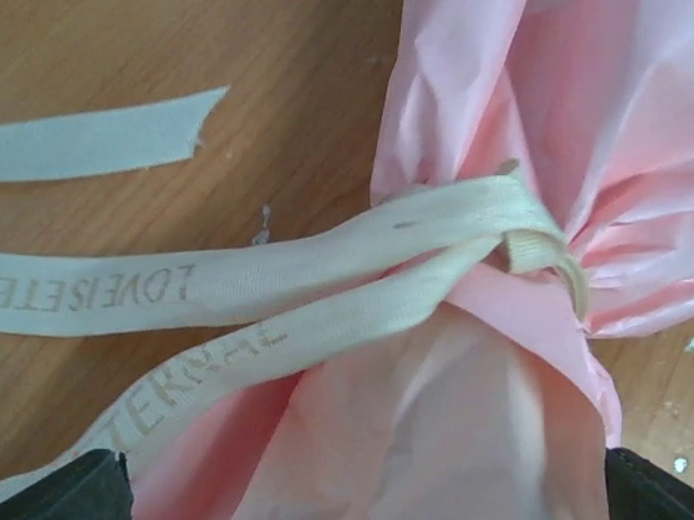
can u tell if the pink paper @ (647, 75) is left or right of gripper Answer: Right
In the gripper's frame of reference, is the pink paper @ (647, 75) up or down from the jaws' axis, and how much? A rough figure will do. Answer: 6 cm up
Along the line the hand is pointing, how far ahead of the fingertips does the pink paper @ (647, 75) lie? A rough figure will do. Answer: 6 cm
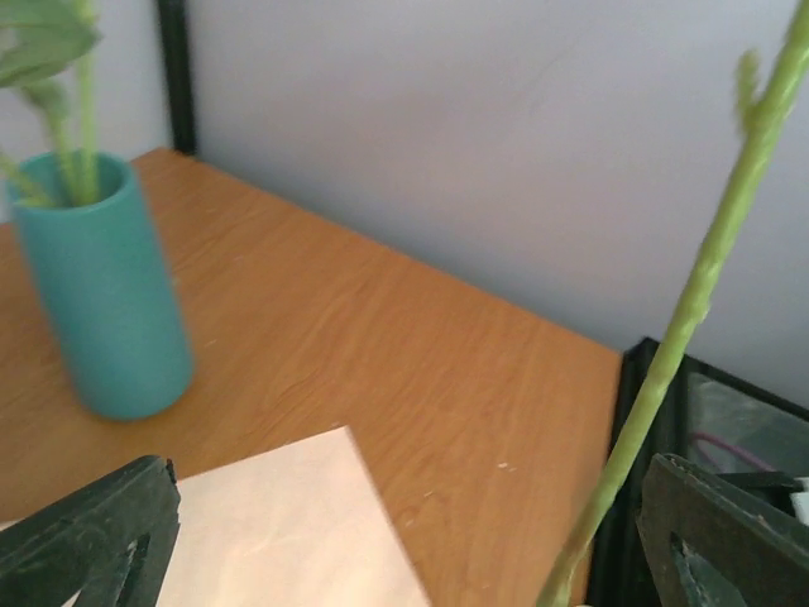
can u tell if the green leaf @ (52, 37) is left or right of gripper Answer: Left
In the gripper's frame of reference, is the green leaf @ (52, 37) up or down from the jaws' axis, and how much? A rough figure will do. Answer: 9 cm up
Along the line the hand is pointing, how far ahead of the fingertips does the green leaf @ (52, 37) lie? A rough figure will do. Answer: 20 cm
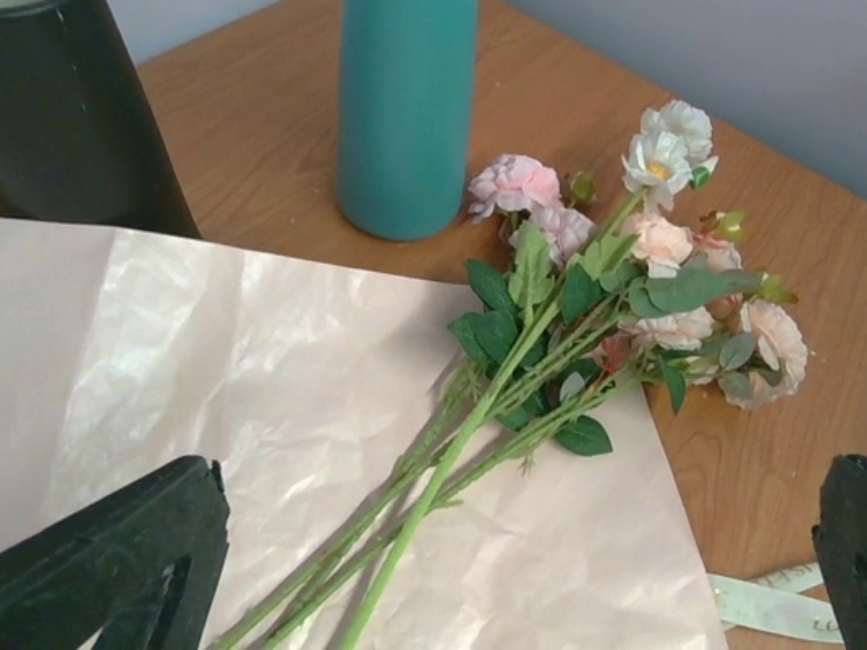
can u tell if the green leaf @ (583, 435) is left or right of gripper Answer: Right
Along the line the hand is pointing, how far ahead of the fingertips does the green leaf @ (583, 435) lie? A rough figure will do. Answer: 25 cm
